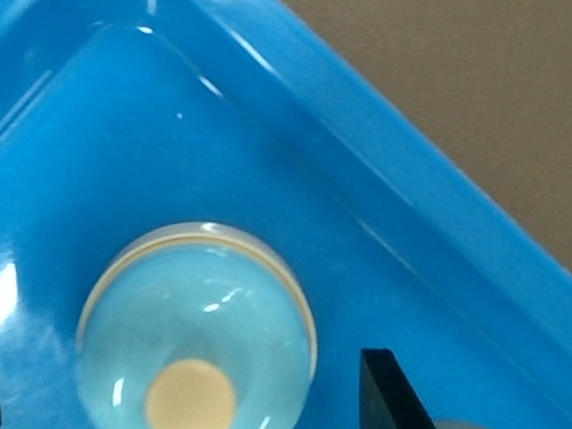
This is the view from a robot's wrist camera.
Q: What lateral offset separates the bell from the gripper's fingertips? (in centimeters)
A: Right by 0.5 centimeters
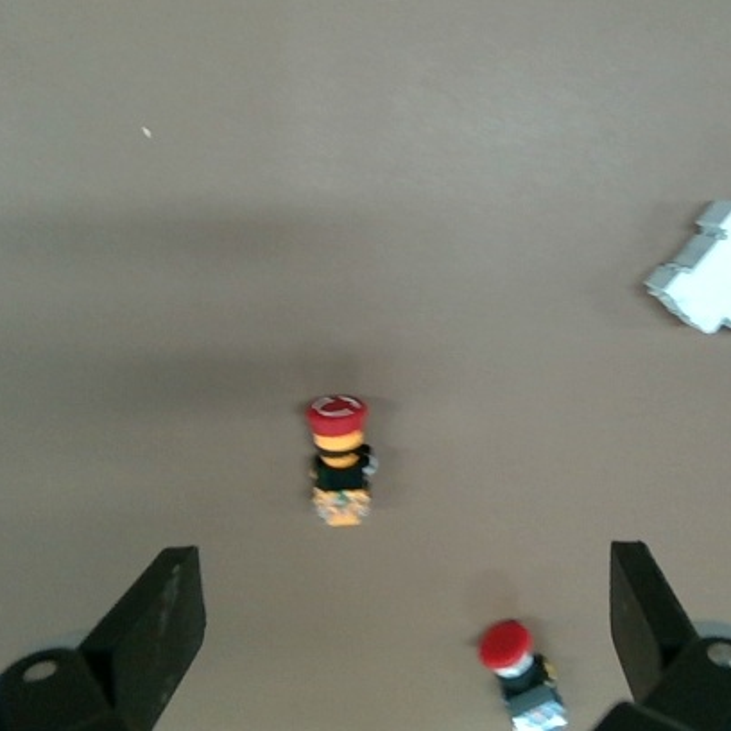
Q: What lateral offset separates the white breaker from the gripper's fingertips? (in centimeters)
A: Right by 18.2 centimeters
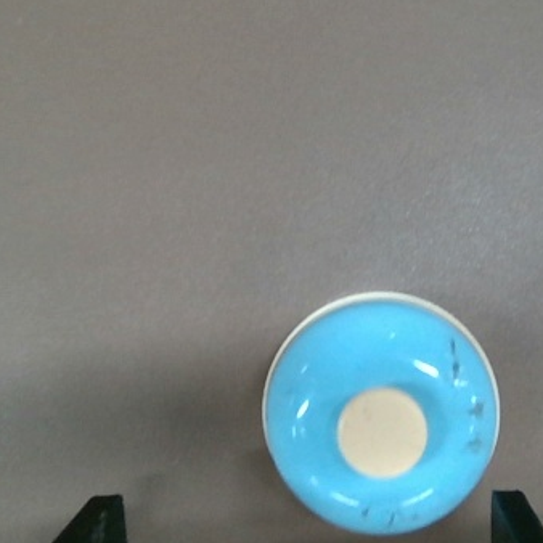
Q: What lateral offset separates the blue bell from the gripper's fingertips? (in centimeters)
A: Right by 1.7 centimeters
